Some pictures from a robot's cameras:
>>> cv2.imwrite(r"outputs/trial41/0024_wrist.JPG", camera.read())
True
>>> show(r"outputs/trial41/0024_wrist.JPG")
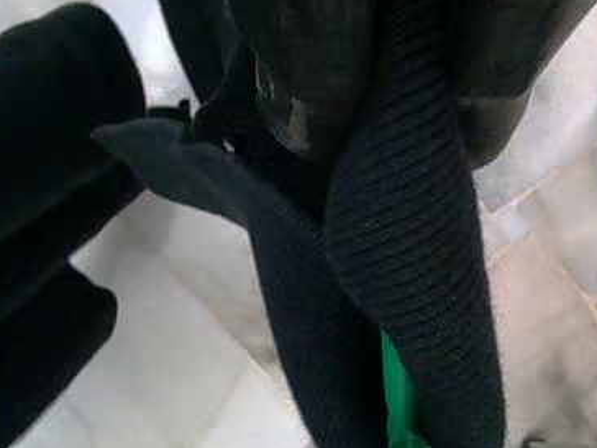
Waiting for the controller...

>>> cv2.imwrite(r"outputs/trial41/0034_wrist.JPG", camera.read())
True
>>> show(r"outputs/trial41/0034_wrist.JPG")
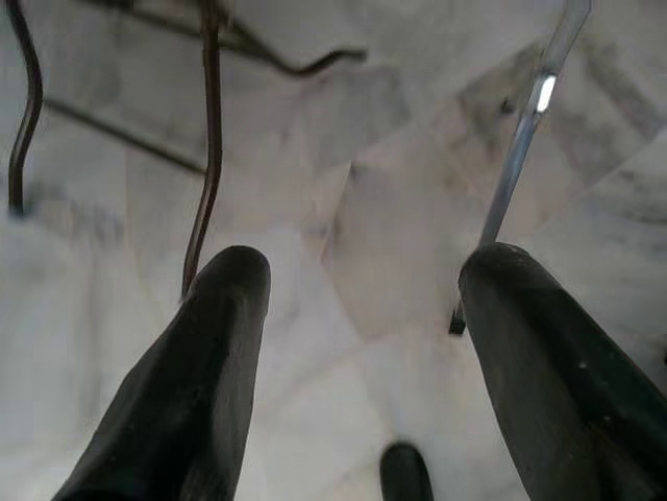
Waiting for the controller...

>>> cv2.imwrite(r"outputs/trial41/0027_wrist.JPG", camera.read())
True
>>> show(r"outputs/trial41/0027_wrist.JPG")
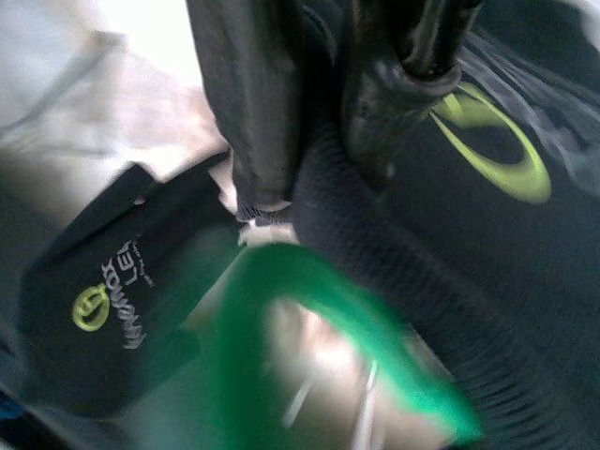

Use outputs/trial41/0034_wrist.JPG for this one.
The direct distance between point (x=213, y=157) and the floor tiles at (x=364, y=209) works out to eleven inches.
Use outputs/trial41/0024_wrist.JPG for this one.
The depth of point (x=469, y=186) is three inches.
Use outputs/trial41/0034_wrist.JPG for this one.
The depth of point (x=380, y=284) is twenty-seven inches.
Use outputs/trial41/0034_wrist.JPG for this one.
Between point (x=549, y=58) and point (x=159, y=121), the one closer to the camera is point (x=549, y=58).
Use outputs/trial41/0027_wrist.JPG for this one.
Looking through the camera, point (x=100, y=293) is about twenty-seven inches away.
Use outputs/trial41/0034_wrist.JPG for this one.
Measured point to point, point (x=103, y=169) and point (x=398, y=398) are twenty-seven inches apart.
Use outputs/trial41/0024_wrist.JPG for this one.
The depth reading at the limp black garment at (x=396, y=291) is three inches.
